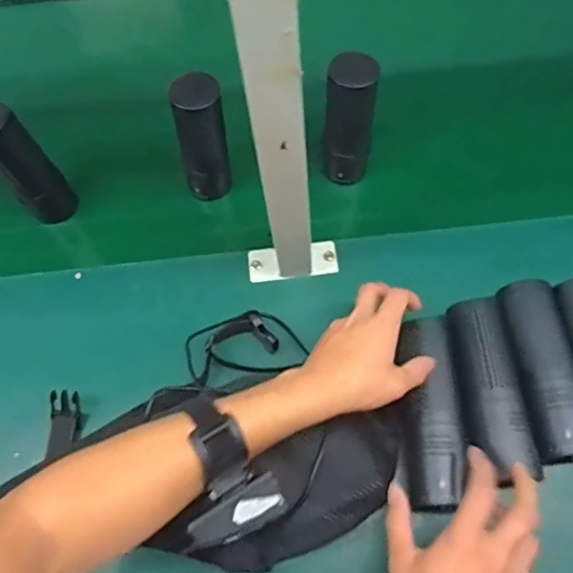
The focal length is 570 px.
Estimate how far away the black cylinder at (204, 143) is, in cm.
64.0
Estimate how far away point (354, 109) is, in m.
0.607
